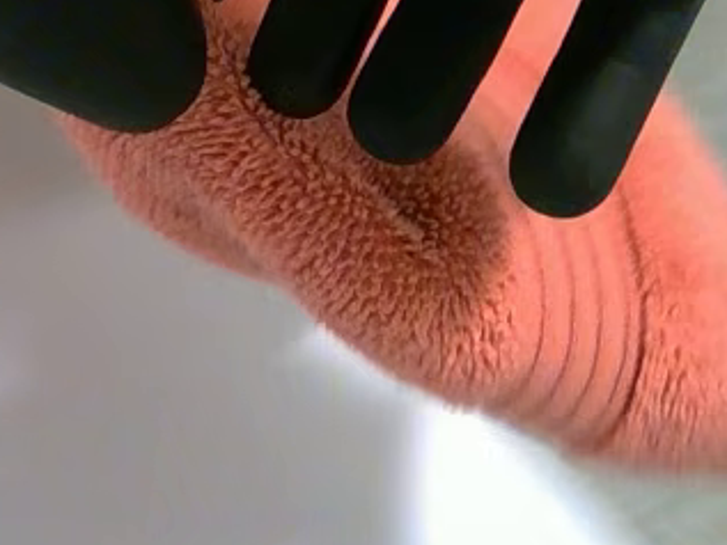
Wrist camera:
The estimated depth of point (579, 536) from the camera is 0.61 metres.
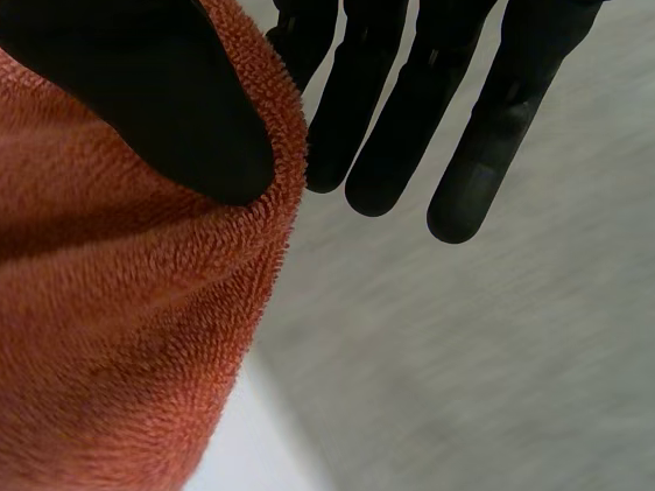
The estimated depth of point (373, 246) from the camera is 0.58 metres.
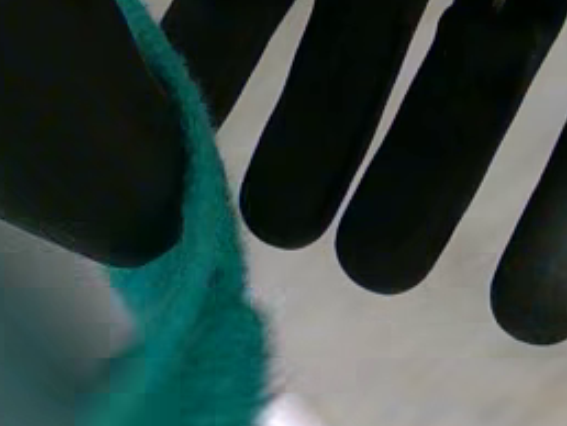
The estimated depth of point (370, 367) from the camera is 0.56 metres.
